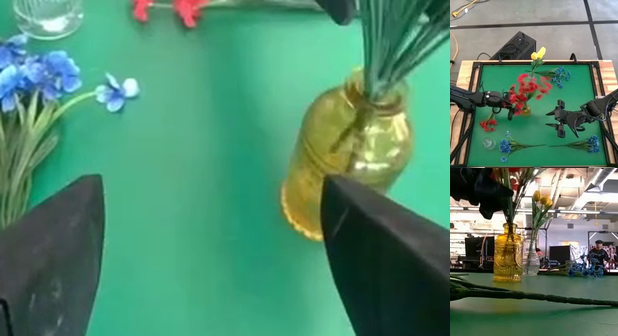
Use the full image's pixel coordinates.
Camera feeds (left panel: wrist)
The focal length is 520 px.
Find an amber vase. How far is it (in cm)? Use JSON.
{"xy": [349, 155], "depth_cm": 27.3}
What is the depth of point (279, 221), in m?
0.365
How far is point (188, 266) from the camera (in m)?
0.346
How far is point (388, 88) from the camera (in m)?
0.242
